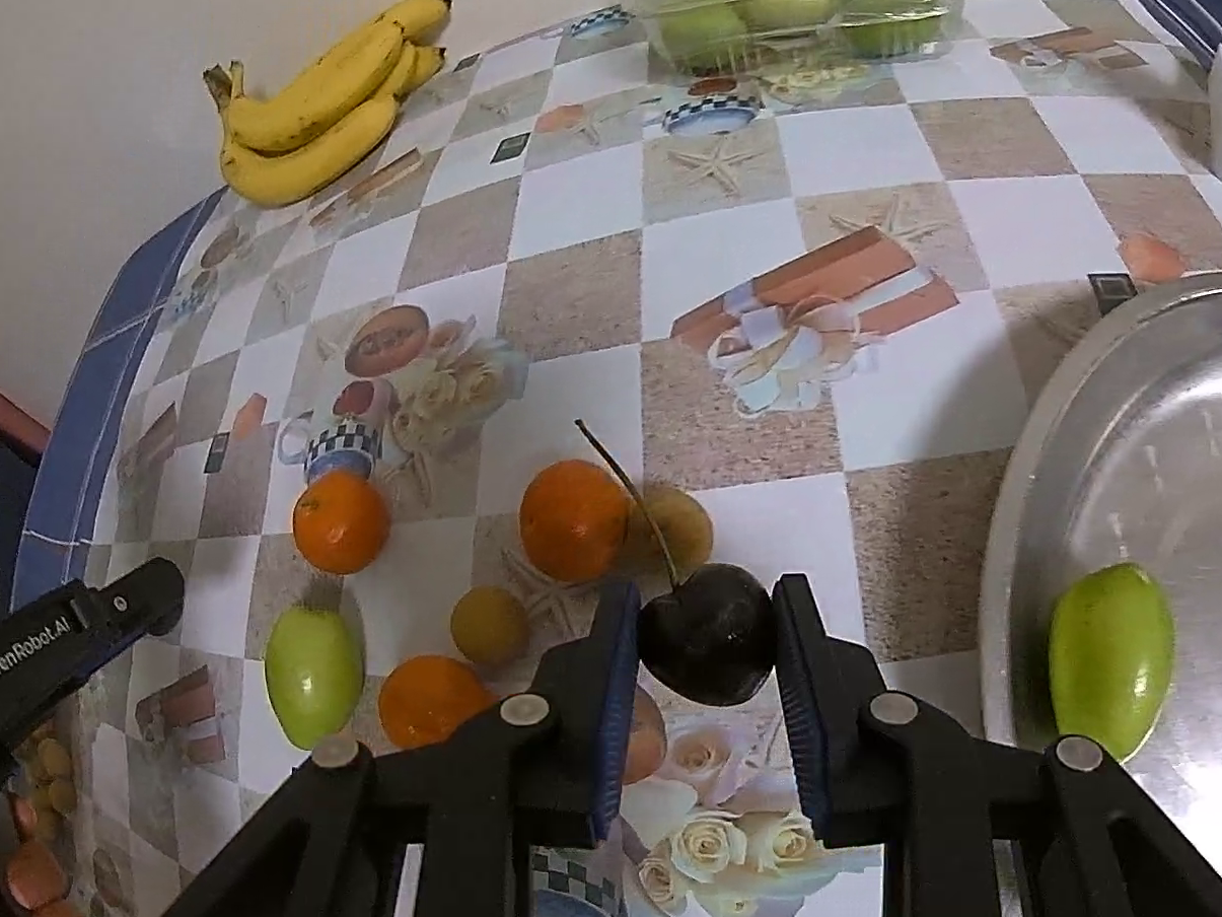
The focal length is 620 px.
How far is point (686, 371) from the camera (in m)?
0.224
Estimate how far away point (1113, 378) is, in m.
0.161
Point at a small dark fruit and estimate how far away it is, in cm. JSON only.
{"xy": [710, 631], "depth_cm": 11.1}
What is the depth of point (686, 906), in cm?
14.5
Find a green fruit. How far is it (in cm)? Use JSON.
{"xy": [1109, 622], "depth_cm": 12.5}
